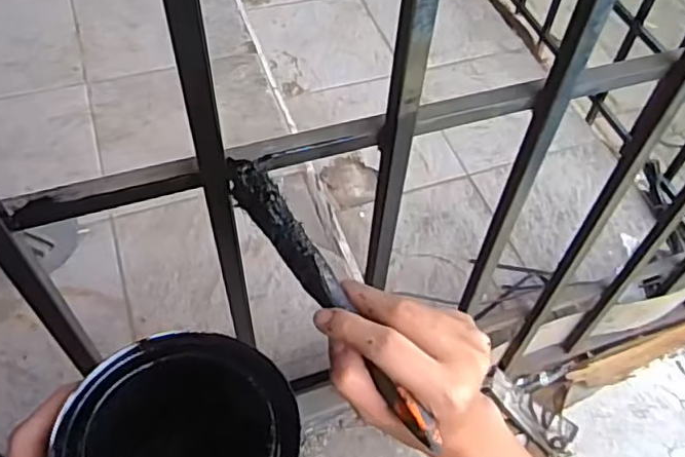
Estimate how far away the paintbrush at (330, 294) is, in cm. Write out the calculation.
Edge pixels: (226, 159), (435, 439)
True size across the view: about 18.7 cm
Size in the image = sqrt((435 - 226)^2 + (439 - 159)^2) = 349 px
Focal length: about 630 px
Depth = focal length * true size / size in the image = 630 * 18.7 / 349 = 33.8 cm
